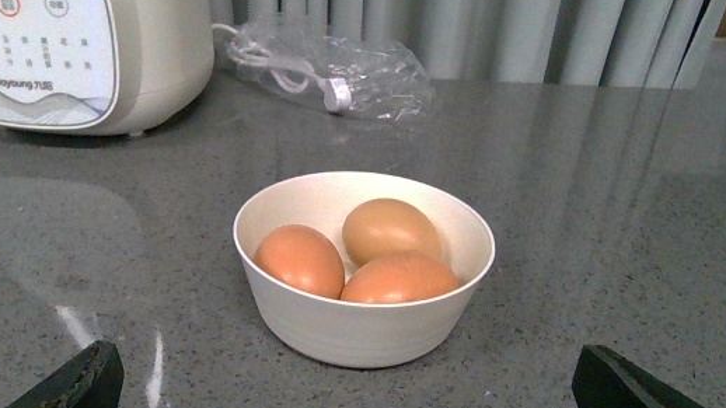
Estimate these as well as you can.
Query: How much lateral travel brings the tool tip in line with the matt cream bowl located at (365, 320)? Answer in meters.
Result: 0.020 meters right
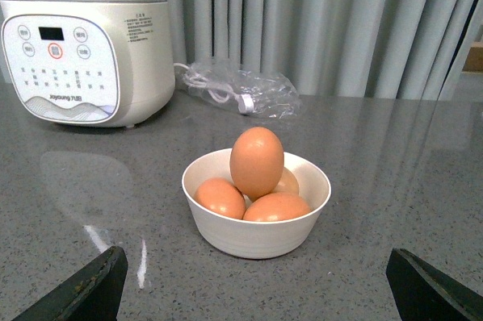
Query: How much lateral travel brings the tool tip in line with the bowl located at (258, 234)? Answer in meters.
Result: 0.014 meters right
